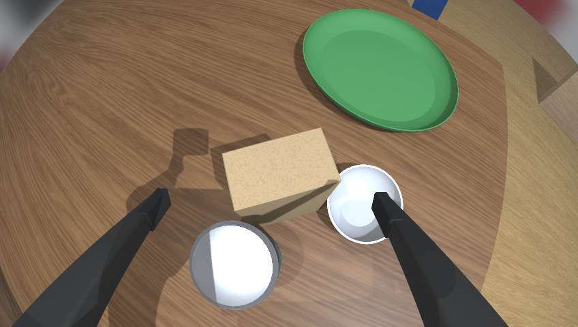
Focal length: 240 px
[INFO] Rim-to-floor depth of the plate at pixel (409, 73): 3 centimeters
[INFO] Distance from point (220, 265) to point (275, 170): 8 centimeters
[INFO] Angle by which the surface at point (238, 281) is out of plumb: 90°
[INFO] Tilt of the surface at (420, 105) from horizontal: 0°
